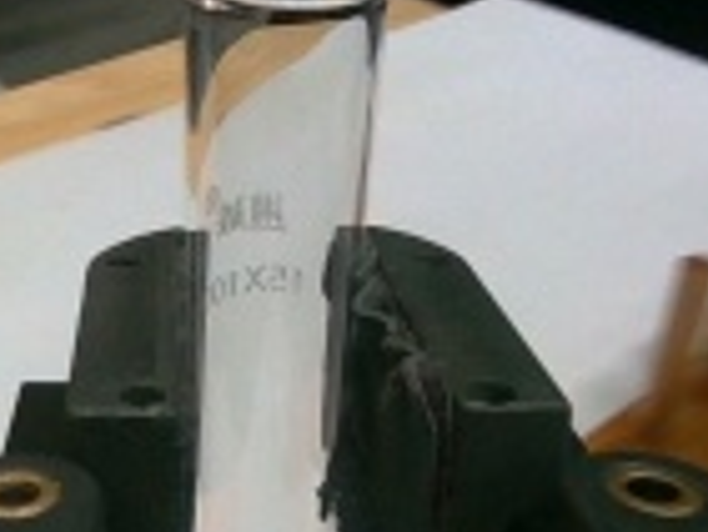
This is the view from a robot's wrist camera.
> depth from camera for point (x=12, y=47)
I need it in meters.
roughly 2.069m
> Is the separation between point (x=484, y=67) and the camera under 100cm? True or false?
true
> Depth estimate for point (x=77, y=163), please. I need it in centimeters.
roughly 44.7cm
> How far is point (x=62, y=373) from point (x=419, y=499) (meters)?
roughly 0.272m
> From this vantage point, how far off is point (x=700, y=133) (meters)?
roughly 0.523m
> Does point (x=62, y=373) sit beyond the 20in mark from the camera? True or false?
false
